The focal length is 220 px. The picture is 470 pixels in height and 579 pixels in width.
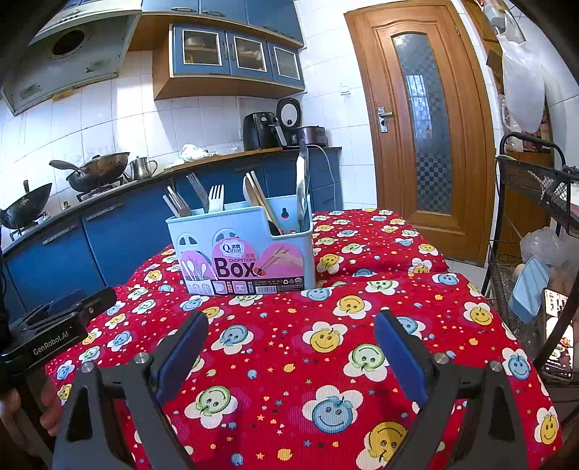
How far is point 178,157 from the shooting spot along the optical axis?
3.756 ft

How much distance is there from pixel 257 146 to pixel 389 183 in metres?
0.907

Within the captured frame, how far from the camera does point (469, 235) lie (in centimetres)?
111.9

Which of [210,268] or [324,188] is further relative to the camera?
[324,188]

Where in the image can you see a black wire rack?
(536, 224)

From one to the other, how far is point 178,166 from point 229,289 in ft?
2.154

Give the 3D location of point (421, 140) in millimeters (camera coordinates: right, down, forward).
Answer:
(835, -707, 1103)

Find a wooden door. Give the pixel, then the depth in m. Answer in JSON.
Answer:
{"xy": [420, 126], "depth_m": 1.065}

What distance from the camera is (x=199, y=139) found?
121.8 centimetres

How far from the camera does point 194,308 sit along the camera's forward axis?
25.4 centimetres

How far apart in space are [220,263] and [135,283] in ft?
0.784

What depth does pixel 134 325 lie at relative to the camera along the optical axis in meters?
0.227

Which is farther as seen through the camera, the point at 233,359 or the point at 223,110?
the point at 223,110

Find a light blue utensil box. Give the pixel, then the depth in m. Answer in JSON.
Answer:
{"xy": [242, 249], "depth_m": 0.254}

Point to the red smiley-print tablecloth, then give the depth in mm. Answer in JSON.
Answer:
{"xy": [326, 347], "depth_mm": 173}

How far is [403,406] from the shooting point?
0.105m

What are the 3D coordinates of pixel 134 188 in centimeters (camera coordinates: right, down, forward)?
(-54.2, -21.6, 61.0)

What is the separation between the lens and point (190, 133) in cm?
116.4

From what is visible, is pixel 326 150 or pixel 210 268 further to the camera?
pixel 326 150

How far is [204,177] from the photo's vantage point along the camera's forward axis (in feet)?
2.676

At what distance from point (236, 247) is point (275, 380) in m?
0.157
